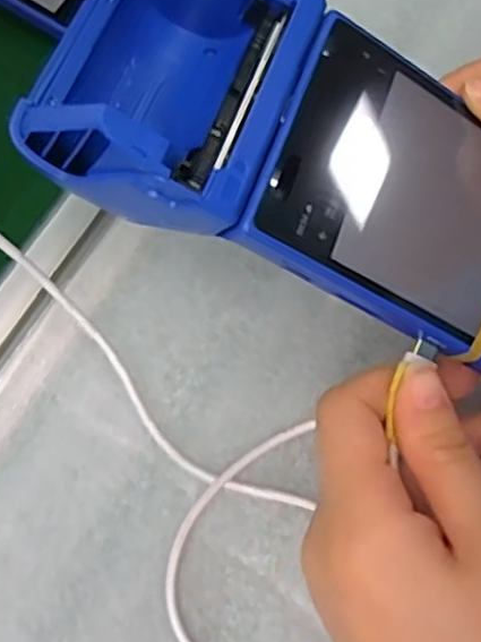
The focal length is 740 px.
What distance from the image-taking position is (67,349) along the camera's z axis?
1.003 ft

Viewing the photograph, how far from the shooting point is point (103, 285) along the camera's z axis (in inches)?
12.12

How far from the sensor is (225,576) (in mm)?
281

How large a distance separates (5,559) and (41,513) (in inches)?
0.72

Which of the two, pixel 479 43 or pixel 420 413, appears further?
pixel 479 43

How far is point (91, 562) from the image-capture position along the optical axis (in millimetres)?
284

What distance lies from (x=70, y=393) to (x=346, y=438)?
12.9 cm

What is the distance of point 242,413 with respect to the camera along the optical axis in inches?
11.53

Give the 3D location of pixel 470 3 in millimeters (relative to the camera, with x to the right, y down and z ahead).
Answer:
(108, -149, 327)

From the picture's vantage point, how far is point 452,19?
1.068 ft

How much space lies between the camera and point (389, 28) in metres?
0.330

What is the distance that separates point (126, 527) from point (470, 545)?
0.441 ft

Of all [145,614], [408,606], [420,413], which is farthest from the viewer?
[145,614]

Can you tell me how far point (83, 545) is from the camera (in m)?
0.286

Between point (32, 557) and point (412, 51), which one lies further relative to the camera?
point (412, 51)

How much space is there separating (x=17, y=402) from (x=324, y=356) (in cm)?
12.0

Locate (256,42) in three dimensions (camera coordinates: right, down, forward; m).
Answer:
(0.005, -0.087, 0.223)

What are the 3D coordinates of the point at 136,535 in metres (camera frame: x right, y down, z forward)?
(-0.036, 0.075, 0.284)

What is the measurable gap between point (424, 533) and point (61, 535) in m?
0.144

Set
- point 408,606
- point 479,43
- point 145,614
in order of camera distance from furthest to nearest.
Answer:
point 479,43 → point 145,614 → point 408,606

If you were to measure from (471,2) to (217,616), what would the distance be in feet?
0.920

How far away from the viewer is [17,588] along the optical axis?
28.4cm

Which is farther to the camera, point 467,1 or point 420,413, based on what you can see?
point 467,1
